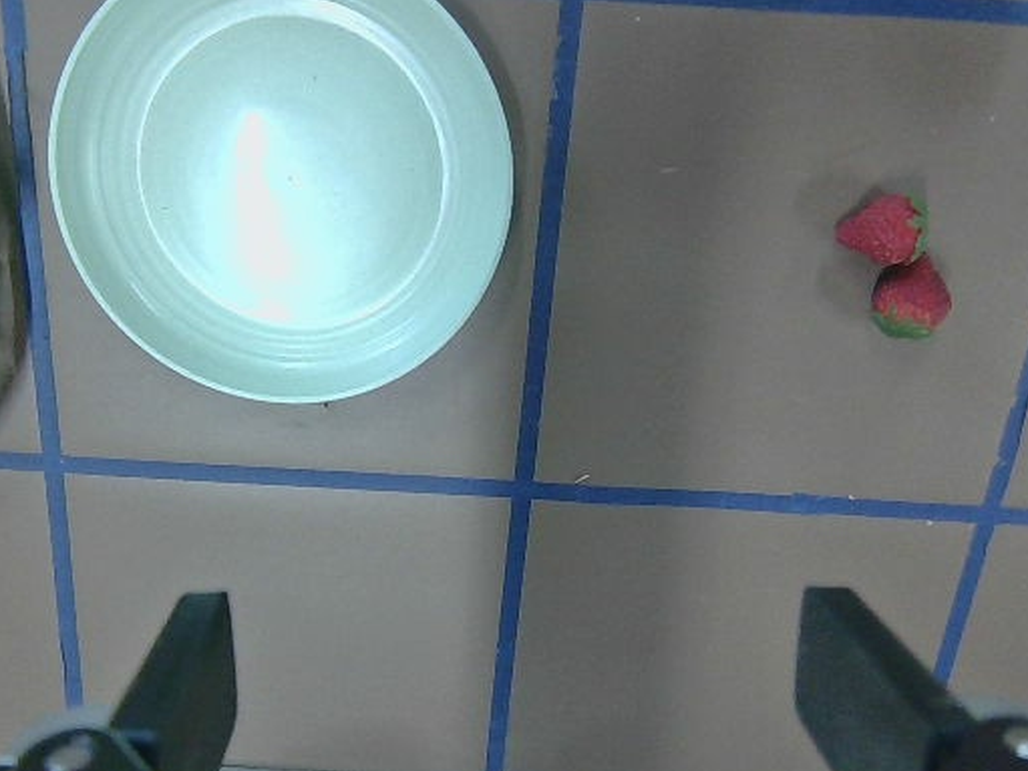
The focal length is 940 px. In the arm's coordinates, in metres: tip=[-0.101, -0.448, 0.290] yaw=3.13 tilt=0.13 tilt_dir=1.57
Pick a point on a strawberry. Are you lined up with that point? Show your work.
Strawberry: pixel (888, 230)
Spot straight below the gripper: (484, 266)
Error right in the picture ≈ 0.173 m
Error up in the picture ≈ 0.013 m
Picture right, in the arm's axes = (cos(yaw), sin(yaw)) = (cos(3.13), sin(3.13)) = (-1.000, 0.012)
Picture up, in the arm's axes = (-sin(yaw), cos(yaw)) = (-0.012, -1.000)
Move = error right × picture right + error up × picture up = 0.173 × (-1.000, 0.012) + 0.013 × (-0.012, -1.000) = (-0.173, -0.011) m
Goal = tip + move = (-0.101, -0.448) + (-0.173, -0.011) = (-0.274, -0.459) m
Distance to move = √((-0.173)² + (-0.011)²) = 0.173 m
Lined up (within 0.02 m)? 0.173 ≥ 0.02, so no
